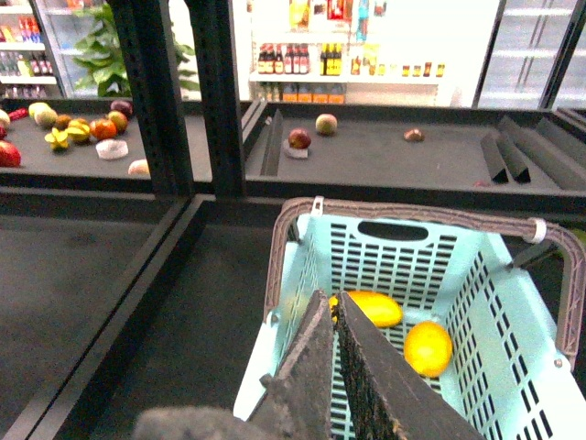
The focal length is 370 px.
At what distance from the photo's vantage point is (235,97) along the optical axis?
2.598 feet

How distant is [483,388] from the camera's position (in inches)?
17.26

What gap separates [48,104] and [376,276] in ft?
5.897

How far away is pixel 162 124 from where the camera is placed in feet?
2.651

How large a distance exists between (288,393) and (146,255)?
674 mm

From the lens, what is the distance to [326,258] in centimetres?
61.6

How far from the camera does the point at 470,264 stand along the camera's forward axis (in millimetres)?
551

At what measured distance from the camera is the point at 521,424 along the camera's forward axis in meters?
0.360

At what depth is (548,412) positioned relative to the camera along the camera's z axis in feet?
1.077

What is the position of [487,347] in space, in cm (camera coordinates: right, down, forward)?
(24.2, 15.2, 45.0)

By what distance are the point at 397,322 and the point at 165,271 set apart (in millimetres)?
422

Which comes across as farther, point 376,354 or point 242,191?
point 242,191

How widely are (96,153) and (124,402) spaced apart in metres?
1.029

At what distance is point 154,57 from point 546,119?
1.397 m

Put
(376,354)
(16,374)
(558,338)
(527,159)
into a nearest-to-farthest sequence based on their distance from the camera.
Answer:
(376,354) < (558,338) < (16,374) < (527,159)

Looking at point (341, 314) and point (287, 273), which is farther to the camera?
point (287, 273)

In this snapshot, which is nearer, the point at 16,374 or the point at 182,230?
the point at 16,374

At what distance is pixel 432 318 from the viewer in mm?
619

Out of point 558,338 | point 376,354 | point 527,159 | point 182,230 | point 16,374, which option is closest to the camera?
point 376,354

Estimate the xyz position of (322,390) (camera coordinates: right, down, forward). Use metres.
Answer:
(0.007, 0.036, 0.080)

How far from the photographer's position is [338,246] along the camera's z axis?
1.973ft

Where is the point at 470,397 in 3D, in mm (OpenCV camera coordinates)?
(231, 224, 471)

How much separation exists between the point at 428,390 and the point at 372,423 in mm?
12
